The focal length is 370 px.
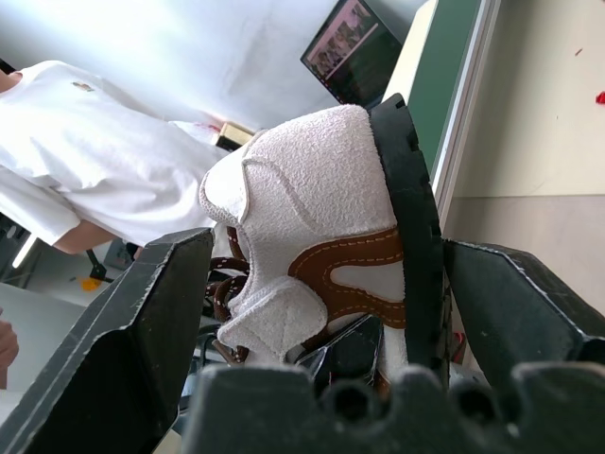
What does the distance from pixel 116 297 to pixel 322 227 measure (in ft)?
0.17

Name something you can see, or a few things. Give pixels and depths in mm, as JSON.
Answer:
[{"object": "shoe", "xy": [321, 255], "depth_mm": 101}]

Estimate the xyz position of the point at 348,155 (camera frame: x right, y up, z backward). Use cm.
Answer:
(1.2, 1.8, -9.6)

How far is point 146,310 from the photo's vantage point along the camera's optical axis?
6.1 centimetres

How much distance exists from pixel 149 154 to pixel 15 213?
30.8 centimetres

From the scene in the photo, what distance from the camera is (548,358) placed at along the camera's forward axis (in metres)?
0.06

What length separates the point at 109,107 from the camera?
88.5 cm

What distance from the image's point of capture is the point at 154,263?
71 mm

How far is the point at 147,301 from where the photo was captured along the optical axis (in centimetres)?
6.2

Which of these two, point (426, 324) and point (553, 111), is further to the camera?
point (553, 111)

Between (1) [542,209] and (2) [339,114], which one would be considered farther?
(1) [542,209]

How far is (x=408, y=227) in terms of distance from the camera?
0.319 ft

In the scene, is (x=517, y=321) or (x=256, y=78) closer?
(x=517, y=321)

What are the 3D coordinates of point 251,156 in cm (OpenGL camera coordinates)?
(-1.3, 1.8, -10.0)

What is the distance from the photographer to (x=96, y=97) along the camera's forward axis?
2.903ft

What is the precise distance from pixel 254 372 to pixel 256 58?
107.7cm

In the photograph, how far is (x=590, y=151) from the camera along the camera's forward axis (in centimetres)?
27.6

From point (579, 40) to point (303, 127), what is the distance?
35.5 cm
